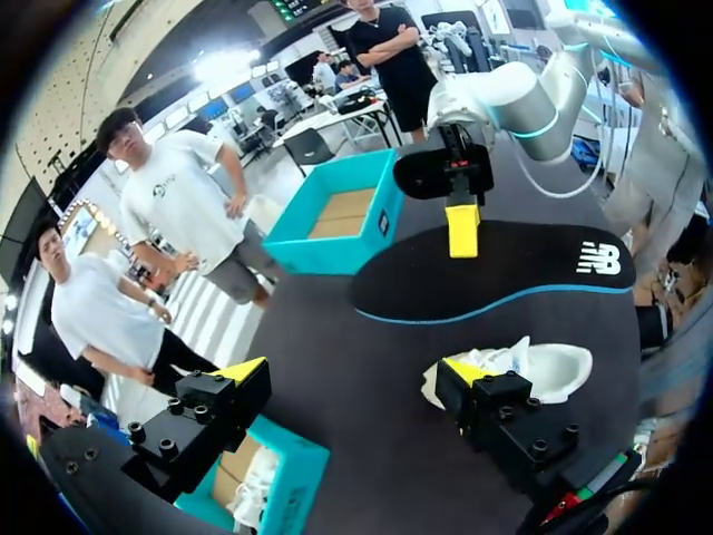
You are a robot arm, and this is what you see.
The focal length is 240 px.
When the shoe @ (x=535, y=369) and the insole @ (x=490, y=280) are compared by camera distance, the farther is the shoe.
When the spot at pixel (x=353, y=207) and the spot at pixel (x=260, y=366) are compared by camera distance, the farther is the spot at pixel (x=353, y=207).
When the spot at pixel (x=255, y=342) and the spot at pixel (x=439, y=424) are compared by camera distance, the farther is the spot at pixel (x=255, y=342).
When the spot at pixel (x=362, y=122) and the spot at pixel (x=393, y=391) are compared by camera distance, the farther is the spot at pixel (x=362, y=122).
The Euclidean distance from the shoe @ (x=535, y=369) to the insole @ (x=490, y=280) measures 281 mm.
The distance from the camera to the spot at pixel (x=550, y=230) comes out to 118 mm.
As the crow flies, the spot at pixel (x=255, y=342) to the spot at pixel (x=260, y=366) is 577 mm.
